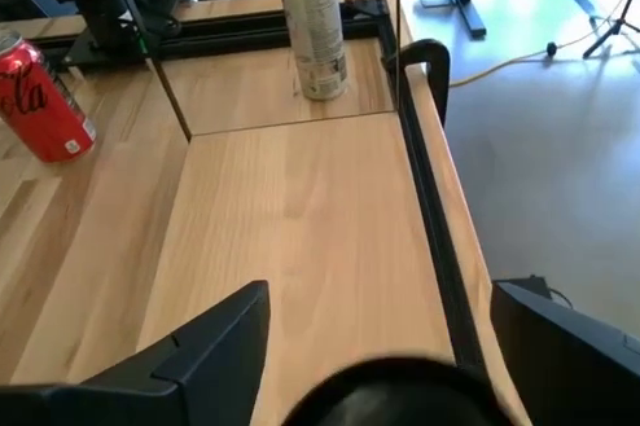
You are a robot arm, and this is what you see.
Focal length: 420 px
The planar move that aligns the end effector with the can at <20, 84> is 32.0 cm left and 4.5 cm up.
